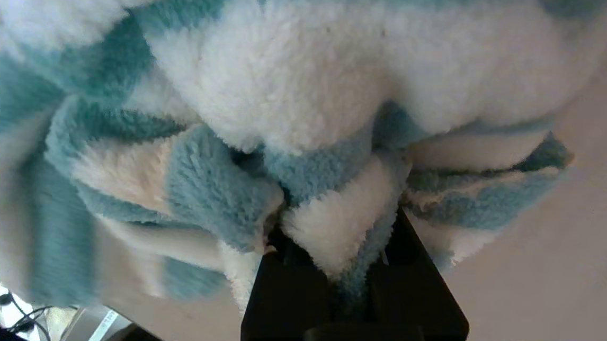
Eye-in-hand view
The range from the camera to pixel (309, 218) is 0.084 meters.
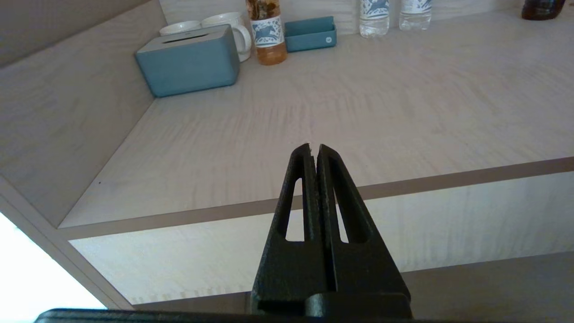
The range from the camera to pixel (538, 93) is 0.368 meters.
